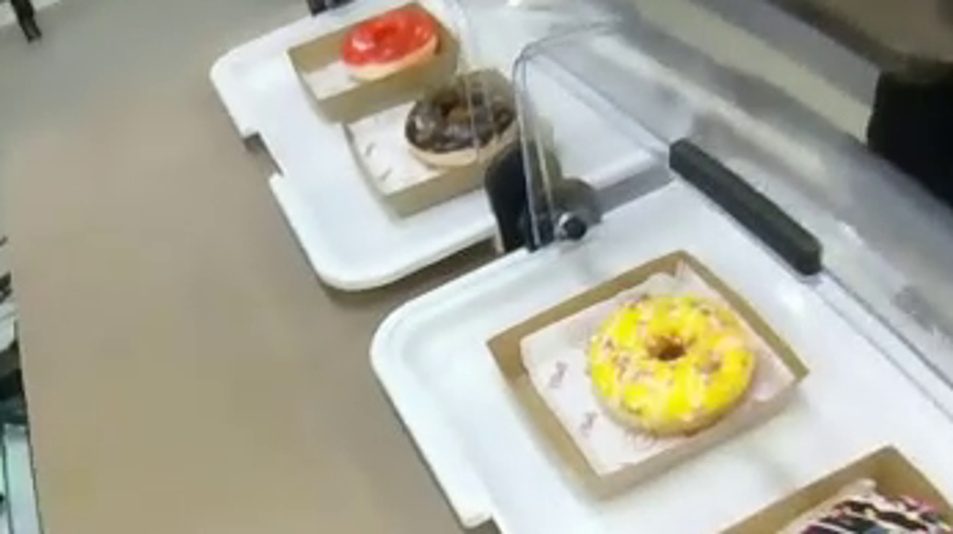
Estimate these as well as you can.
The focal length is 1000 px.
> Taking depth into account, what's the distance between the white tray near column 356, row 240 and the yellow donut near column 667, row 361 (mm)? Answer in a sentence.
I get 268 millimetres.
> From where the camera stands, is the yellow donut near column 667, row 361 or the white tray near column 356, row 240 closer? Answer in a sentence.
The nearer one is the yellow donut.
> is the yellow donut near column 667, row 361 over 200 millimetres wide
No
